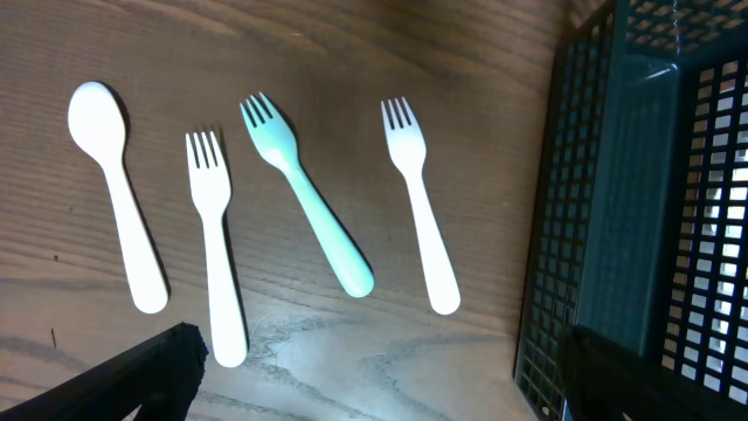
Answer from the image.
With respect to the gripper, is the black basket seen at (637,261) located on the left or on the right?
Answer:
right
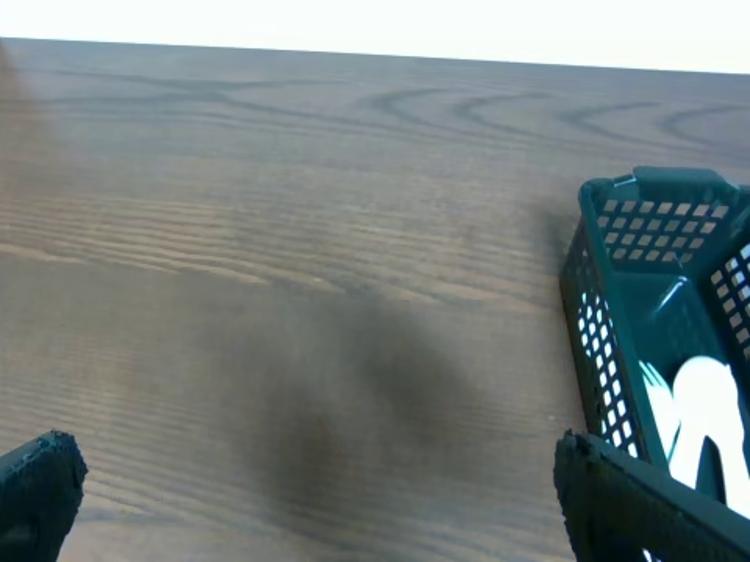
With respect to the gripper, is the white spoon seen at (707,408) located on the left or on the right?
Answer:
right
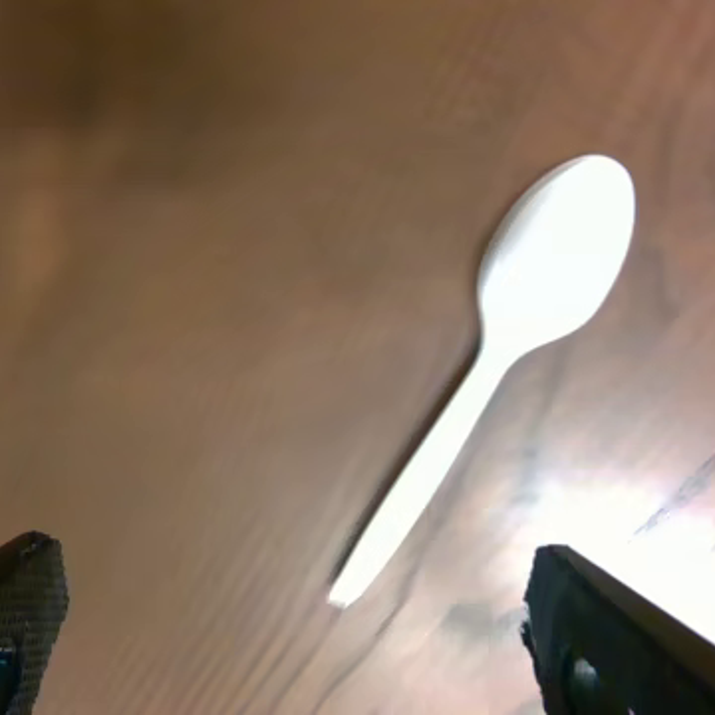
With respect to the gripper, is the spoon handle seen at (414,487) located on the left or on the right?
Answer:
right
